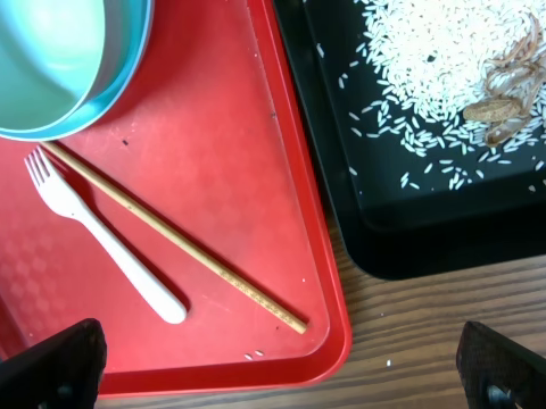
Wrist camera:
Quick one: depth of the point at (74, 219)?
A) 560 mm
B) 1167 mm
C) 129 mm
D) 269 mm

D

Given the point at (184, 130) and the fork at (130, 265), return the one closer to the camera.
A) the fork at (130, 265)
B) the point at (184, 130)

B

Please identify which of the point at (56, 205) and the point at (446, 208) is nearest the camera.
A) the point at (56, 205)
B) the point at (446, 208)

B

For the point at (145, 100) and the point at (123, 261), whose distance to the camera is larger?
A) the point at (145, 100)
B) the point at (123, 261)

B

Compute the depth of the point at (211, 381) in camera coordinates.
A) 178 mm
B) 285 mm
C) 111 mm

B

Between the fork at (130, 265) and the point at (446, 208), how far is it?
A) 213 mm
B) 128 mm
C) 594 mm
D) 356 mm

A

